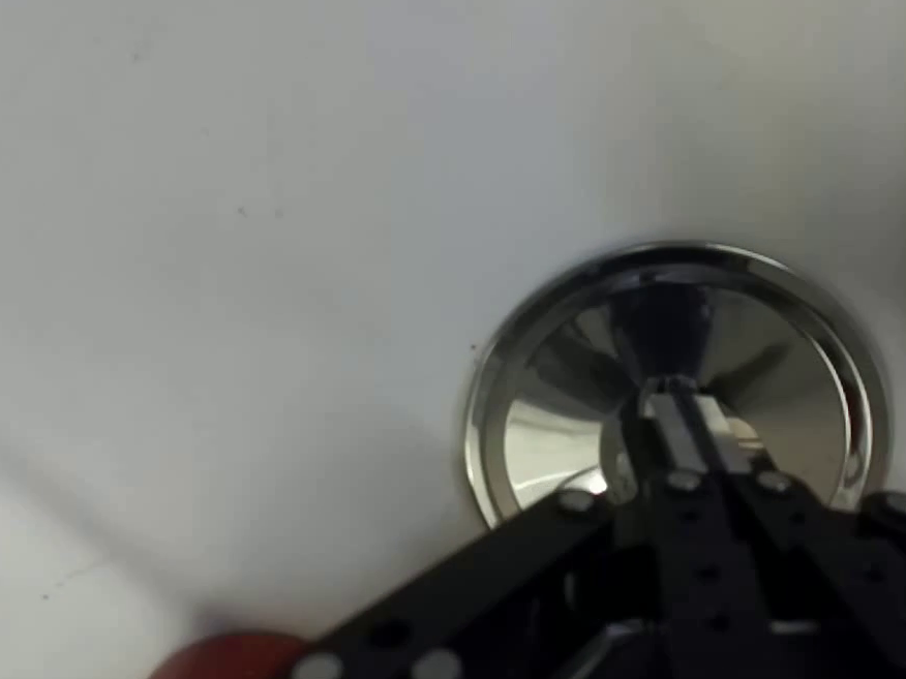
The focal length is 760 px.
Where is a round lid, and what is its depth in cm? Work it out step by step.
Pixel: (698, 312)
Edges: (470, 389), (876, 370)
Apparent size = √((876 - 470)² + (389 - 370)²) = 406 px
Physical size ≈ 9.4 cm
Distance = focal length × physical size / apparent size = 760 × 9.4 / 406 = 17.6 cm
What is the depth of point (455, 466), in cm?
19.0
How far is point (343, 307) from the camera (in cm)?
18.2
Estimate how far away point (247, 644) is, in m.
0.203
